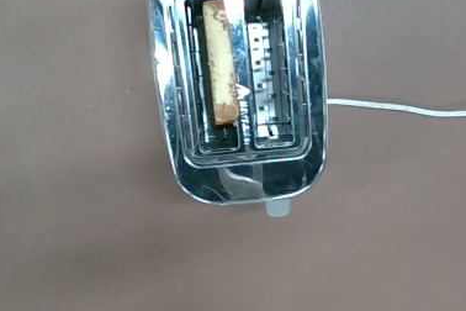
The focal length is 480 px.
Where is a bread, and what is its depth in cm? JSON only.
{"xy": [222, 62], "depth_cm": 43.1}
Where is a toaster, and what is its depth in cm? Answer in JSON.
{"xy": [237, 170], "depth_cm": 45.2}
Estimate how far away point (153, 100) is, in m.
0.608
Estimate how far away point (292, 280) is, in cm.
67.1
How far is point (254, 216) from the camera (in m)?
0.649
